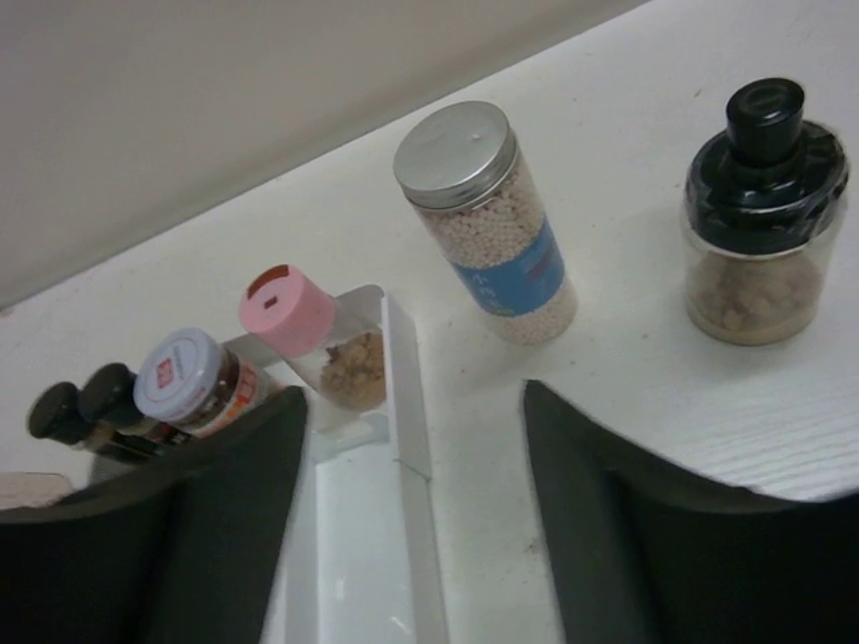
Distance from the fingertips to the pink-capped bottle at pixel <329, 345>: 0.180 m.
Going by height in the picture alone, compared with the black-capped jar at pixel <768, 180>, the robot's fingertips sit lower.
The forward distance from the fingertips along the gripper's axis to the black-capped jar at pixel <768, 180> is 0.094 m.
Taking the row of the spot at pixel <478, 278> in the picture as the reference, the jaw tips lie below it.
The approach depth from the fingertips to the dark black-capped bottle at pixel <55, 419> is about 0.095 m.
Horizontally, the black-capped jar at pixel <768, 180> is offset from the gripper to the right.
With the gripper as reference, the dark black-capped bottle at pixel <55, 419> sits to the left.
